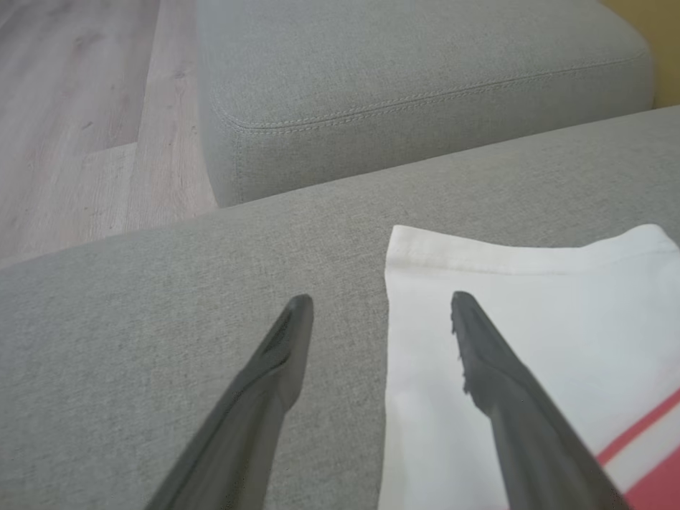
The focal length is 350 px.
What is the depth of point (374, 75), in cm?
34.1
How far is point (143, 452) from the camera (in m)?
0.129
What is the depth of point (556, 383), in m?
0.133
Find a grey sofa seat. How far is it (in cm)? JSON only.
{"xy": [356, 87], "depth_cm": 33.6}
